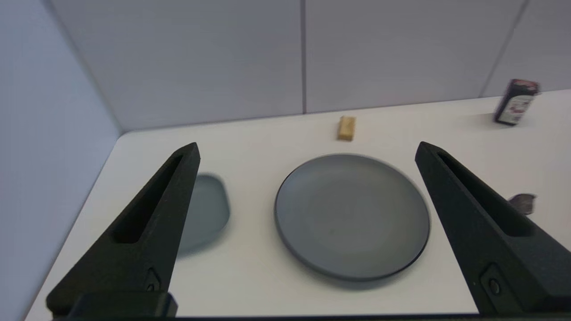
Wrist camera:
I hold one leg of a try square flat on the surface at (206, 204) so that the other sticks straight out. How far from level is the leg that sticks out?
86°
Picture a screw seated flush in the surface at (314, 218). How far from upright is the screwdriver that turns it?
3°
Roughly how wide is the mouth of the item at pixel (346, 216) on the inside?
20.4 cm
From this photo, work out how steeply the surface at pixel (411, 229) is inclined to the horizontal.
18°
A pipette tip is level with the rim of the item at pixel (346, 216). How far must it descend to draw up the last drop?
1.5 cm
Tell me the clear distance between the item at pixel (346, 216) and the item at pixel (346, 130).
6.5 cm
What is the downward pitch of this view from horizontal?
44°
